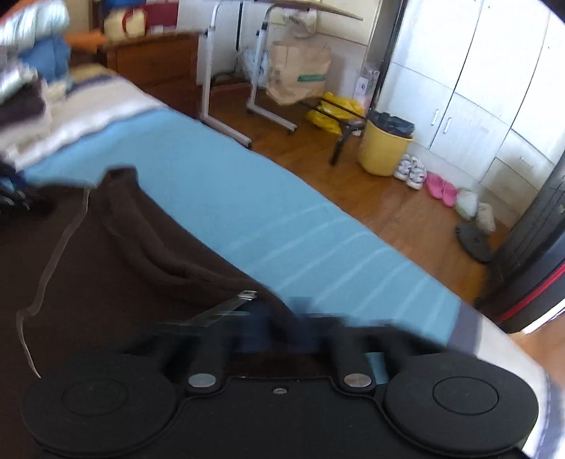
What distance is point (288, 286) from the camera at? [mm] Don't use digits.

One hundred ninety-one millimetres.

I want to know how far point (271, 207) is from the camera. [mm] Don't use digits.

Two hundred forty-eight millimetres.

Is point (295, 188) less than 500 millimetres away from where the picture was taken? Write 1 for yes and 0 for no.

1

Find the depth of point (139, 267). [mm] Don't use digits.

One hundred sixty-nine millimetres.

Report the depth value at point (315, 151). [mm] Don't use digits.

One thousand two hundred eighteen millimetres.

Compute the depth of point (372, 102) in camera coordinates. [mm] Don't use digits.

One thousand one hundred ninety-one millimetres.

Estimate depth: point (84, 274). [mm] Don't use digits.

One hundred sixty millimetres.

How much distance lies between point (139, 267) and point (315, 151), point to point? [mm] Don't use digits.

One thousand one hundred eighty-three millimetres.

